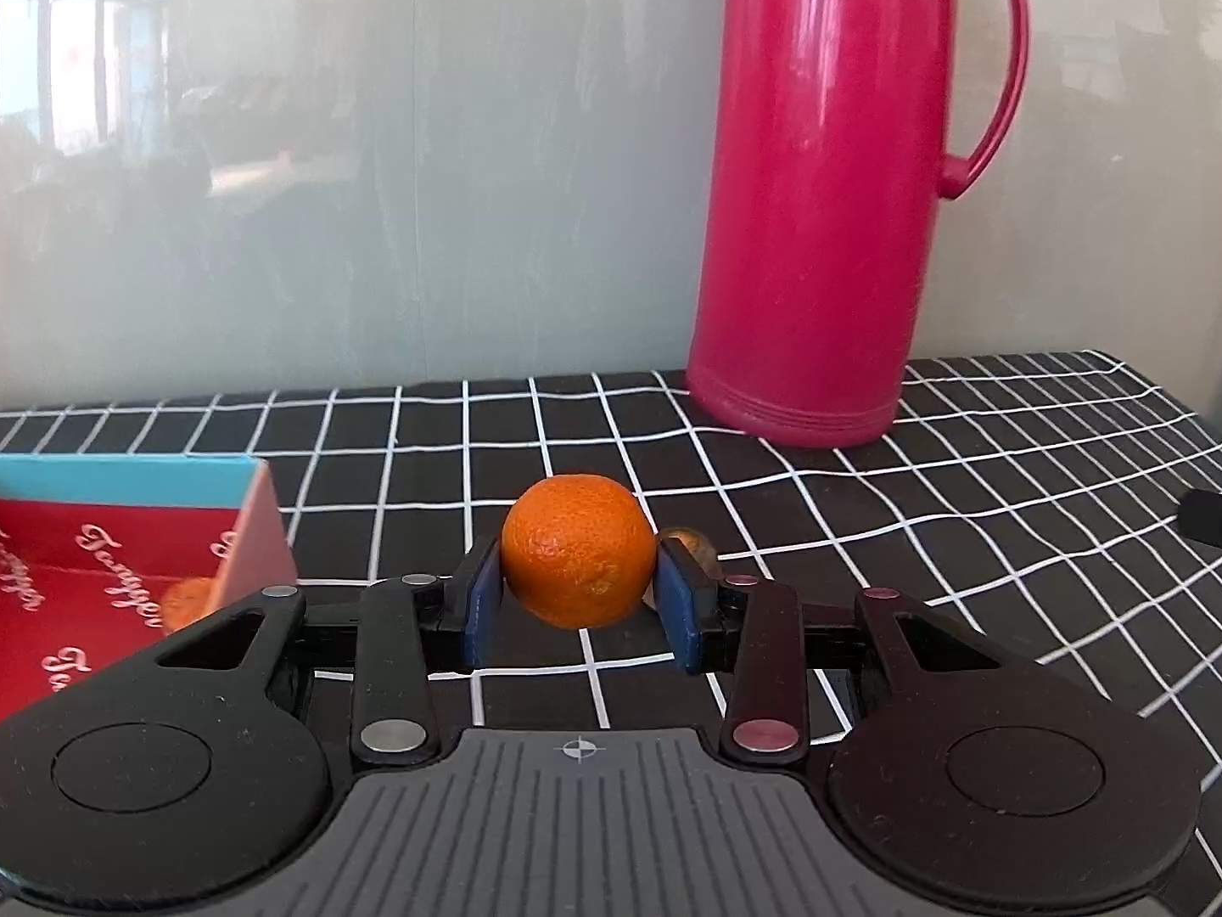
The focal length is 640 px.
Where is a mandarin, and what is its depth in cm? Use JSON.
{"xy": [578, 542], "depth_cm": 12.9}
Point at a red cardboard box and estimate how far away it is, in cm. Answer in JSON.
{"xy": [54, 562], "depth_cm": 19.9}
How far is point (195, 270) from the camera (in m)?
0.351
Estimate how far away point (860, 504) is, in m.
0.282
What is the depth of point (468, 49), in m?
0.325
